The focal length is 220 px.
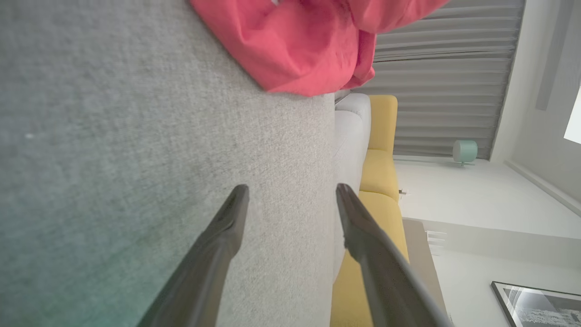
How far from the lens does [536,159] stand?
2620mm

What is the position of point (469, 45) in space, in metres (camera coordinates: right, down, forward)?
(2.355, -1.693, 2.809)

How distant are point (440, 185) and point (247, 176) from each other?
2.967m

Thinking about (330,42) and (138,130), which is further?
(330,42)

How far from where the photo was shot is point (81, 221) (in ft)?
0.201

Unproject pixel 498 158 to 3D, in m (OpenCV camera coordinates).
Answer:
(3.017, -0.229, 3.116)

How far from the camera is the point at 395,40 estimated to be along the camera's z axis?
306.0 centimetres

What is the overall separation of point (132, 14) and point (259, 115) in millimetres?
77

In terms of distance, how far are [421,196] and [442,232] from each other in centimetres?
50.8

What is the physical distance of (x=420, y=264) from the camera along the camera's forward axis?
4.734 ft

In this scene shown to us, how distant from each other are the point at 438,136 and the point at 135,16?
4014 millimetres

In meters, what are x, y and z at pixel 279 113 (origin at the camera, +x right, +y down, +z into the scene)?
(-0.008, -0.043, 0.157)

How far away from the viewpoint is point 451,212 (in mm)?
1979

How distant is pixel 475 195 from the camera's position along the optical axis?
2.244 metres

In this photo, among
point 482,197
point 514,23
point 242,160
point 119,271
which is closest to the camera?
point 119,271

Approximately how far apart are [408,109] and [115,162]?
12.643ft

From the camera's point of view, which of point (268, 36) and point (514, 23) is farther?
point (514, 23)

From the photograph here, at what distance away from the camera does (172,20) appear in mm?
78

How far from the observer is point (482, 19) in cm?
266.6

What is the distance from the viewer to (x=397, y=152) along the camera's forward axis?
359.4 cm

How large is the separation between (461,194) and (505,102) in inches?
67.55

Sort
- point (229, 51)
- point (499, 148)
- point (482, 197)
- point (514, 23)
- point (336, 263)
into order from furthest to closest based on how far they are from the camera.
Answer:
point (499, 148)
point (514, 23)
point (482, 197)
point (336, 263)
point (229, 51)

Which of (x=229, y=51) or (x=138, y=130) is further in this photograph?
(x=229, y=51)
